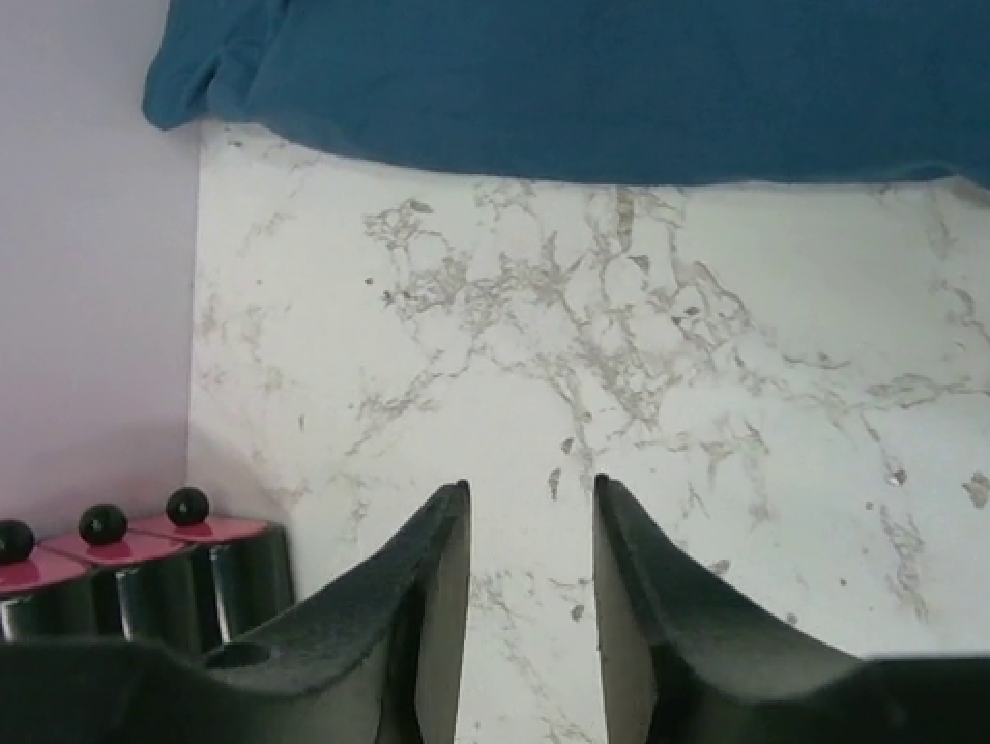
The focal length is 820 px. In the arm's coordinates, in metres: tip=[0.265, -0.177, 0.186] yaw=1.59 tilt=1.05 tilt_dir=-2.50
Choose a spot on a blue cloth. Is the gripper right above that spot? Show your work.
Blue cloth: pixel (601, 40)
Going straight down, the gripper lands at: (904, 414)
Error right in the picture ≈ -0.116 m
Error up in the picture ≈ 0.142 m
Picture right, in the arm's axes = (cos(yaw), sin(yaw)) = (cos(1.59), sin(1.59)) = (-0.019, 1.000)
Picture up, in the arm's axes = (-sin(yaw), cos(yaw)) = (-1.000, -0.019)
Move = error right × picture right + error up × picture up = -0.116 × (-0.019, 1.000) + 0.142 × (-1.000, -0.019) = (-0.140, -0.119) m
Target = tip + move = (0.265, -0.177) + (-0.140, -0.119) = (0.125, -0.296) m
Distance to move = √((-0.140)² + (-0.119)²) = 0.184 m
Lined up (within 0.02 m)? 0.184 ≥ 0.02, so no
